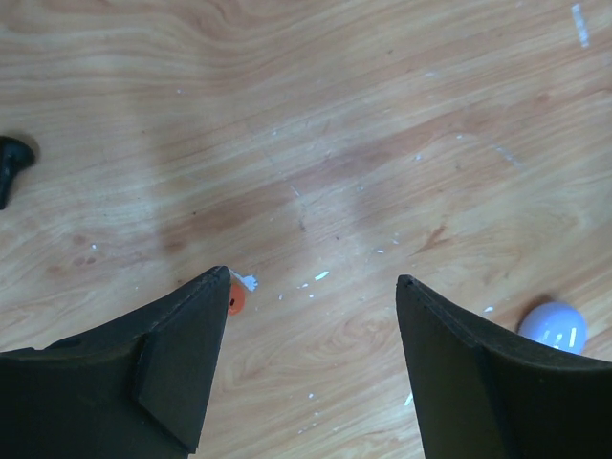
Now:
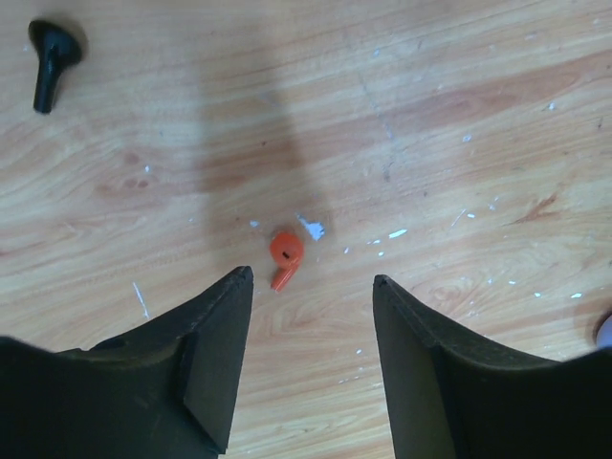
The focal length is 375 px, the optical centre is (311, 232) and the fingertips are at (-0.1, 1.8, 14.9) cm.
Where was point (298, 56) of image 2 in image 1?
[214, 143]
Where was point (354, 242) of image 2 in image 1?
[286, 288]
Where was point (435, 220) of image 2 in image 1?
[351, 259]
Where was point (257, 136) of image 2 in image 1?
[188, 207]
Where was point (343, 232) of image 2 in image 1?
[275, 281]
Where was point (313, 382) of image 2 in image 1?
[273, 438]
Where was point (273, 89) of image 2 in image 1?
[196, 169]
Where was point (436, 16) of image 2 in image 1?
[315, 103]
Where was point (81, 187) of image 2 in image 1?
[32, 271]
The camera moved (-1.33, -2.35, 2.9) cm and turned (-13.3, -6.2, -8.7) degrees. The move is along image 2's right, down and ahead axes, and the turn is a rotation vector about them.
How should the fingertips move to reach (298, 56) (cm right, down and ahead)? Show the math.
Match in image 1: (214, 143)
Lens distortion: small
Corrected for the turn = (214, 143) rotated by (13.3, 6.2, 8.7) degrees = (272, 35)
Parallax in x = 272 - 298 = -26 px
Pixels from centre = 272 - 311 = -39 px
Depth = (focal length * move right - pixels from centre * move ahead) / parallax = (375 * (-1.33) - (-39) * 2.9) / (-26) = (-498.75 - (-113.1)) / (-26) = -385.65 / (-26) = 14.8 cm
Right of the camera = (x - centre x) * depth / focal length = (298 - 311) * 14.8 / 375 = -0.5 cm
Down from the camera = (y - centre y) * depth / focal length = (56 - 232) * 14.8 / 375 = -6.9 cm
From the fingertips = (right, down, depth) - fingertips = (-0.5, -6.9, 14.8) - (-0.1, 1.8, 14.9) = (-0.4, -8.7, -0.1) cm
Between the fingers? no
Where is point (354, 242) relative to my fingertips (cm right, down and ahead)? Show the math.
Match in image 1: (286, 288)
Lens distortion: small
Corrected for the turn = (286, 288) rotated by (13.3, 6.2, 8.7) degrees = (325, 199)
Parallax in y = 199 - 242 = -43 px
Pixels from centre = 199 - 232 = -33 px
Depth = (focal length * move down - pixels from centre * move ahead) / parallax = (375 * (-2.35) - (-33) * 2.9) / (-43) = (-881.25 - (-95.7)) / (-43) = -785.55 / (-43) = 18.3 cm
Right of the camera = (x - centre x) * depth / focal length = (354 - 311) * 18.3 / 375 = 2.1 cm
Down from the camera = (y - centre y) * depth / focal length = (242 - 232) * 18.3 / 375 = 0.5 cm
From the fingertips = (right, down, depth) - fingertips = (2.1, 0.5, 18.3) - (-0.1, 1.8, 14.9) = (2.2, -1.3, 3.4) cm
Between the fingers? no
